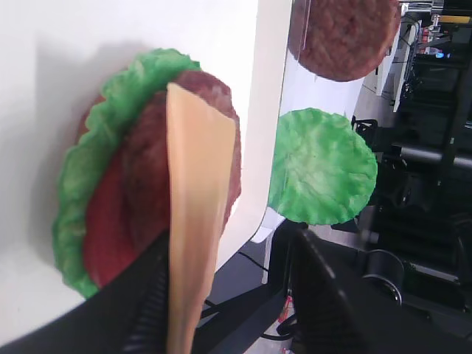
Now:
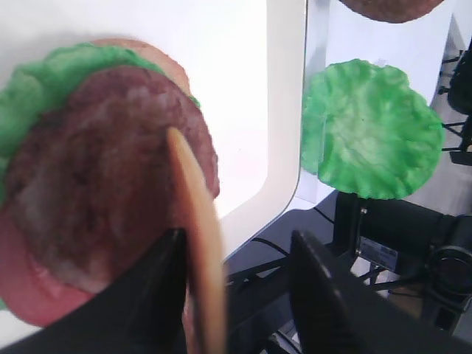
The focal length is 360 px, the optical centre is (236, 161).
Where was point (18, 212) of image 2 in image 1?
[141, 169]
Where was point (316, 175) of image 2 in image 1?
[271, 206]
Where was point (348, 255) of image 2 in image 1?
[281, 295]
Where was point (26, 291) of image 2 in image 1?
[109, 259]
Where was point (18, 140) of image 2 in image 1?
[125, 115]
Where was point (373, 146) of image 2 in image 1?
[322, 179]
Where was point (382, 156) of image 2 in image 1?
[329, 187]
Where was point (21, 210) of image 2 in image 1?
[145, 168]
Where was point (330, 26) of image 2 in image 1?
[284, 83]
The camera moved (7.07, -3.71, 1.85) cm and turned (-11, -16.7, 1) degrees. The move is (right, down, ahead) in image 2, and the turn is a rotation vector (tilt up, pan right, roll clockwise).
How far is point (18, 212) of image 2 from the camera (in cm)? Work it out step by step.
In image 1: (141, 169)
Lens distortion: small
With the camera's turn undone = (141, 169) rotated by (11, 16.7, -1) degrees = (247, 100)
Shift in x = 247 − 18 = 229 px
Pixels from centre = 247 − 236 = 11 px
Depth = (focal length × move right − pixels from centre × move ahead) ÷ shift = (360 × 7.07 − 11 × 1.85) ÷ 229 = (2545.2 − 20.35) ÷ 229 = 2524.85 ÷ 229 = 11.0 cm
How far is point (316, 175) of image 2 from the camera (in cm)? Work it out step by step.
In image 1: (271, 206)
Lens distortion: small
With the camera's turn undone = (271, 206) rotated by (11, 16.7, -1) degrees = (383, 135)
Shift in x = 383 − 316 = 67 px
Pixels from centre = 383 − 236 = 147 px
Depth = (focal length × move right − pixels from centre × move ahead) ÷ shift = (360 × 7.07 − 147 × 1.85) ÷ 67 = (2545.2 − 271.95) ÷ 67 = 2273.25 ÷ 67 = 33.9 cm
